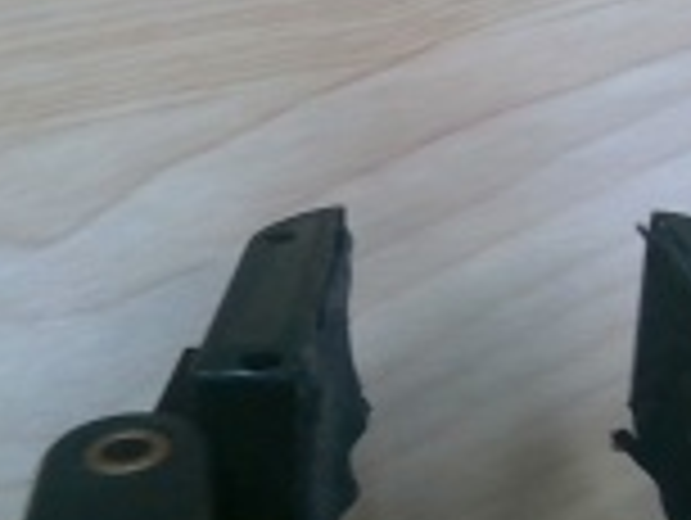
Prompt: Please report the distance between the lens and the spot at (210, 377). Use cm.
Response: 7.4

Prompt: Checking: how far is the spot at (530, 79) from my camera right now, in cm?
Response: 13.7

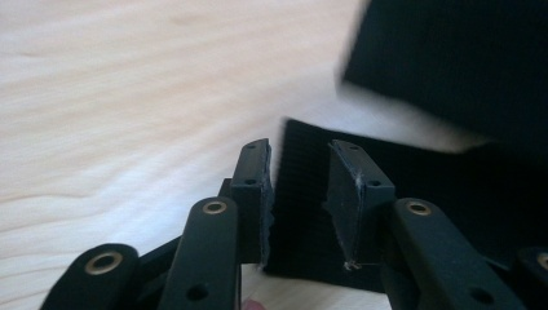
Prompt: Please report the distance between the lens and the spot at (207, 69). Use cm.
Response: 16.9

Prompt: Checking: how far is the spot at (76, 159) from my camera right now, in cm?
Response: 13.5

